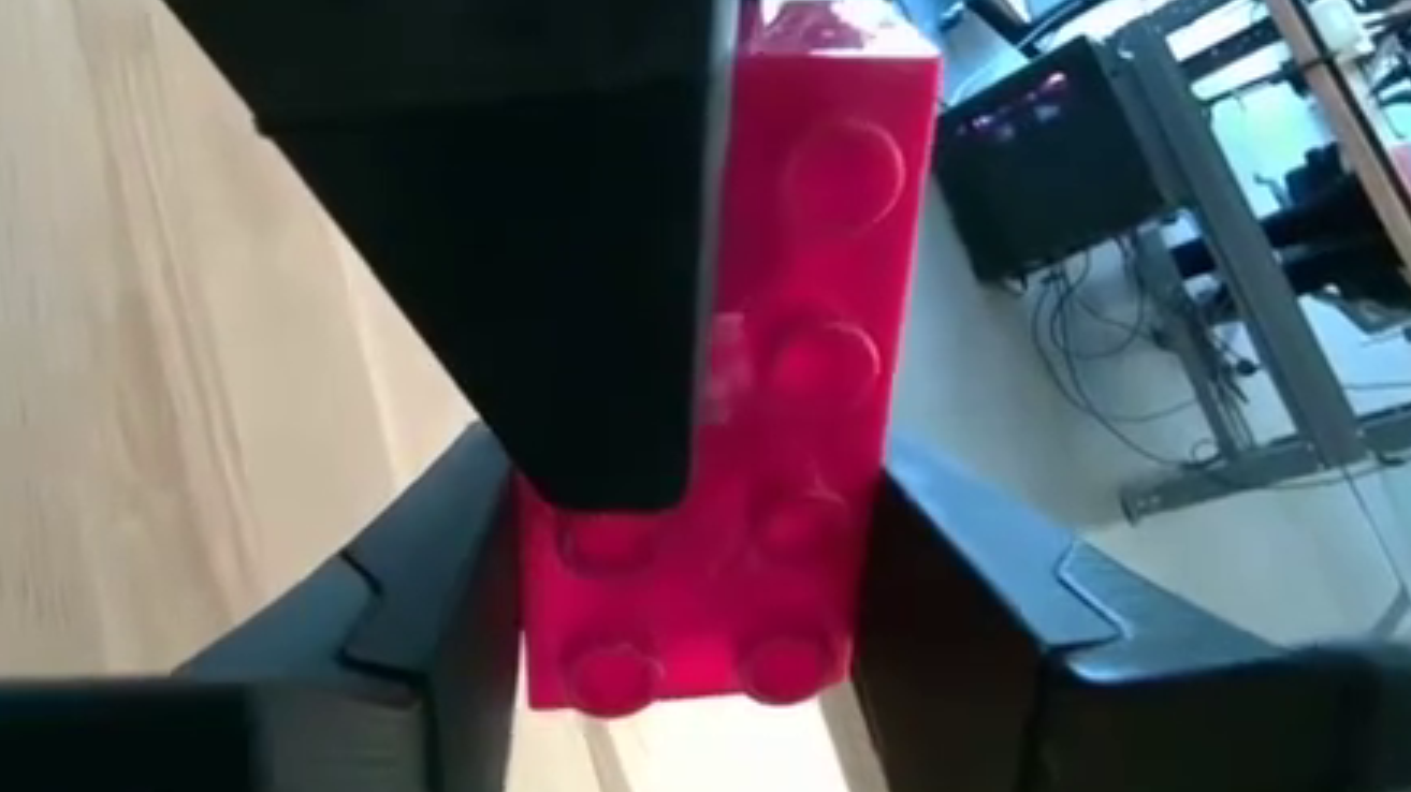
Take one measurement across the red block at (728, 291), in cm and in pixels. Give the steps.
Physical size ≈ 6.2 cm
Opposite edges: (669, 696), (770, 5)
Size in pixels = √((770 − 669)² + (696 − 5)²) = 698 px
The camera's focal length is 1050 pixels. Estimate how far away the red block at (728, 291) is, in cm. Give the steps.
Depth = focal length × physical size ÷ size in pixels = 1050 × 6.2 ÷ 698 = 9.3 cm
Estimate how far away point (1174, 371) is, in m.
3.06
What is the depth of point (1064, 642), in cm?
6.2
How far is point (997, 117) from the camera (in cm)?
293.7
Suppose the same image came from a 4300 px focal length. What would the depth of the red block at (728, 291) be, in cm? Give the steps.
Depth = focal length × physical size ÷ size in pixels = 4300 × 6.2 ÷ 698 = 38.2 cm
